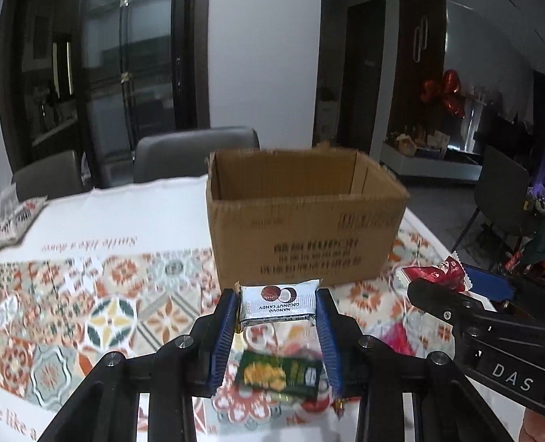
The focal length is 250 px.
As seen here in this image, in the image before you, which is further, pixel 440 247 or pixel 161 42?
pixel 161 42

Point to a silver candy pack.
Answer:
(277, 306)

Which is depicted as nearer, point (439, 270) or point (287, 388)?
point (439, 270)

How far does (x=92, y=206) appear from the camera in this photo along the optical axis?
1.692ft

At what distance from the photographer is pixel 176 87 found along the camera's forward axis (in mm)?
1176

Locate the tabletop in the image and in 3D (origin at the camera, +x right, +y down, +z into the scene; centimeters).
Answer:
[157, 217], at (-23.8, -0.9, 47.7)

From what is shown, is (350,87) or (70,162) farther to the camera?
(350,87)

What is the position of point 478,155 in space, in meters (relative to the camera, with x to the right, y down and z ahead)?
(2.788, -0.938, 2.413)

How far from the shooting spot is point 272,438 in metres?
0.17

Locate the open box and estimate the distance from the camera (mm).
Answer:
[302,225], 258 mm

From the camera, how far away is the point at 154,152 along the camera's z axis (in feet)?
2.08

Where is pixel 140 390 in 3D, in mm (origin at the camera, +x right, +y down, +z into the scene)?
(-45, 57, 61)

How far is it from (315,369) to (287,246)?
0.458ft

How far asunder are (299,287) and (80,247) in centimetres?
48.2

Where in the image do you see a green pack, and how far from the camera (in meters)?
(278, 376), 0.215 meters

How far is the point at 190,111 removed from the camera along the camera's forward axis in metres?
1.27

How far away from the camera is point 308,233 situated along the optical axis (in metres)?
0.27

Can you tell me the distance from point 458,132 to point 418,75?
985 millimetres

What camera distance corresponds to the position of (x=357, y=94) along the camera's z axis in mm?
2797

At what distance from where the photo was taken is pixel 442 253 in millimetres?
398

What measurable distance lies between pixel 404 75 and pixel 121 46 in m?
2.38
